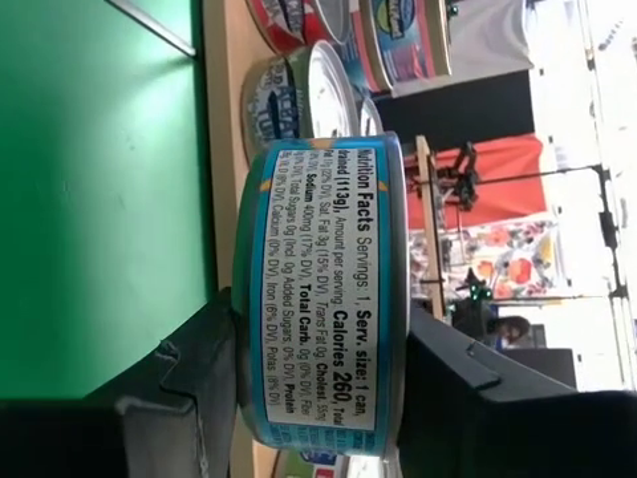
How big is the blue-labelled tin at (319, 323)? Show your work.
Physical size ≈ 6.8 cm
Edge pixels: (319, 138), (319, 450)
Apparent size = 450 − 138 = 312 px
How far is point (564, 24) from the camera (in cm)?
413.4
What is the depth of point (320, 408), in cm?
8.4
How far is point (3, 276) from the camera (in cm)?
23.6
